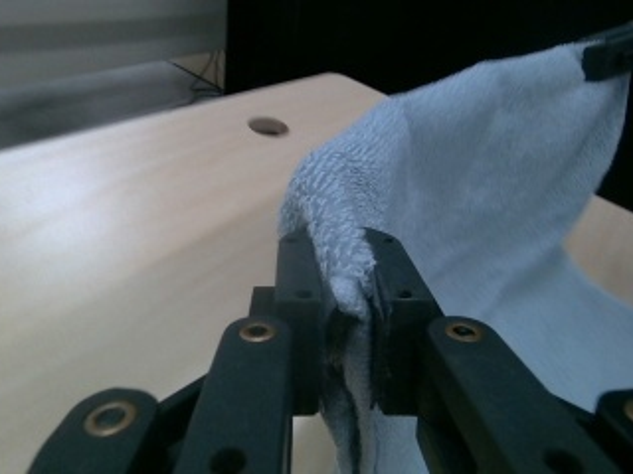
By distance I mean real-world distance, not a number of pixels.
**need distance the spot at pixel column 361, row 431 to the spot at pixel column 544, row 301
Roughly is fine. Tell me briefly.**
Approximately 12 inches.

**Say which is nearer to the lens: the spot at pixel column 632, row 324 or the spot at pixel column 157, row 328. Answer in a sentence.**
The spot at pixel column 157, row 328 is nearer.

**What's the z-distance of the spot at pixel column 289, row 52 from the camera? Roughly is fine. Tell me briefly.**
Around 55 inches.

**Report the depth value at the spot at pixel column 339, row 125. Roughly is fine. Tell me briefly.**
Somewhere near 22 inches.

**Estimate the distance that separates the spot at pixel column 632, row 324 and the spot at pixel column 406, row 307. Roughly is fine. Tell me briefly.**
roughly 14 inches

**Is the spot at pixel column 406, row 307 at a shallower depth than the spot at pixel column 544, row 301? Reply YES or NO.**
YES.

